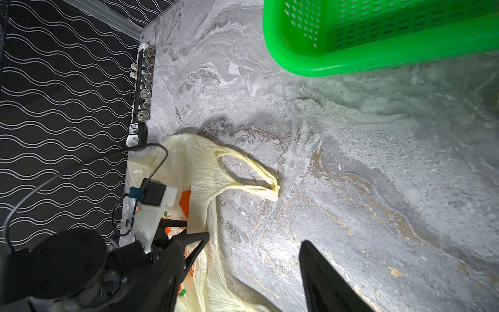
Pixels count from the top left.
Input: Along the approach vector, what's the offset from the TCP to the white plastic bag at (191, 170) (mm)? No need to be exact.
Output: Around 242 millimetres.
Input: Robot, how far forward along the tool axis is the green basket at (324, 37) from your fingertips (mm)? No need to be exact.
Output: Around 196 millimetres.
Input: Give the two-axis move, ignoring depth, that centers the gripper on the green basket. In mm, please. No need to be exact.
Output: Right by 103 millimetres; up by 111 millimetres.
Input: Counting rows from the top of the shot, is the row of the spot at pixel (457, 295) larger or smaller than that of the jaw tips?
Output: Larger.
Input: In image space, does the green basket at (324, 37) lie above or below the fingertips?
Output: Above.
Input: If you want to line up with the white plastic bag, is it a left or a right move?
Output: Left.
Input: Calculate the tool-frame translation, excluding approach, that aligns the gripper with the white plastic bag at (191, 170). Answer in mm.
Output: Left by 107 millimetres; down by 103 millimetres.
